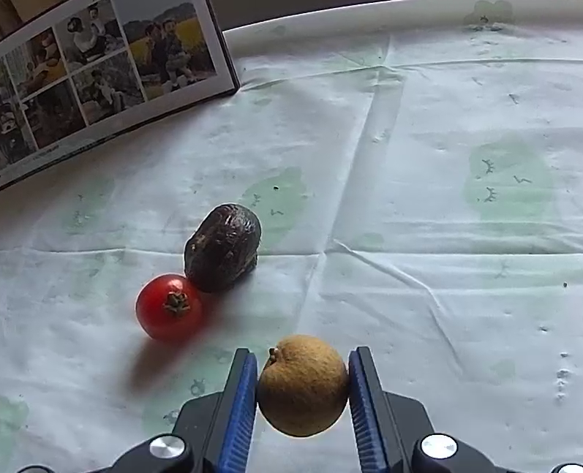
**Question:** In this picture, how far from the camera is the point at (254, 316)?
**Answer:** 183 millimetres.

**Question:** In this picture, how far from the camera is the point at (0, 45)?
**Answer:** 351 millimetres.

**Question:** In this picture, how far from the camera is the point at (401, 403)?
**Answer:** 92 millimetres.

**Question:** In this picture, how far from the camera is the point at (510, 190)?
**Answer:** 191 millimetres.

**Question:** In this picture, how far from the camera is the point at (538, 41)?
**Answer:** 293 millimetres.

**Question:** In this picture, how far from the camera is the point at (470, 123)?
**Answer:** 239 millimetres.

